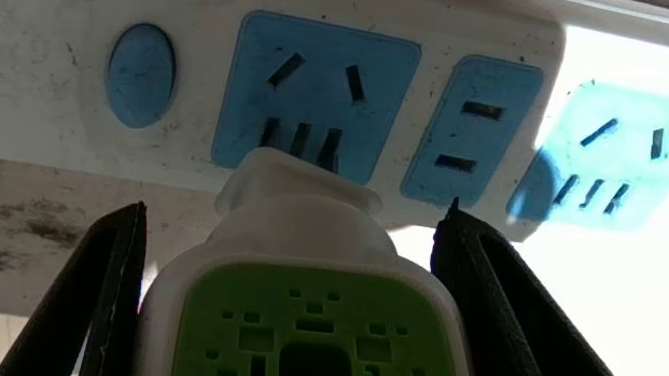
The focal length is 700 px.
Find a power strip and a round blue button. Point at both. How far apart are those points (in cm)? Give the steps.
Power strip: at (186, 41), depth ≈ 13.7 cm
Round blue button: at (140, 74), depth ≈ 13.9 cm
Offset in the image plane ≈ 1.1 cm
Depth offset = 13.9 - 13.7 = 0.2 cm
Distance = √(offset in the image plane² + depth offset²) = √(1.1² + 0.2²) = 1.1 cm
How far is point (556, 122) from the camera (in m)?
0.152
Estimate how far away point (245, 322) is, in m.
0.092
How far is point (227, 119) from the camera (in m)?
0.147
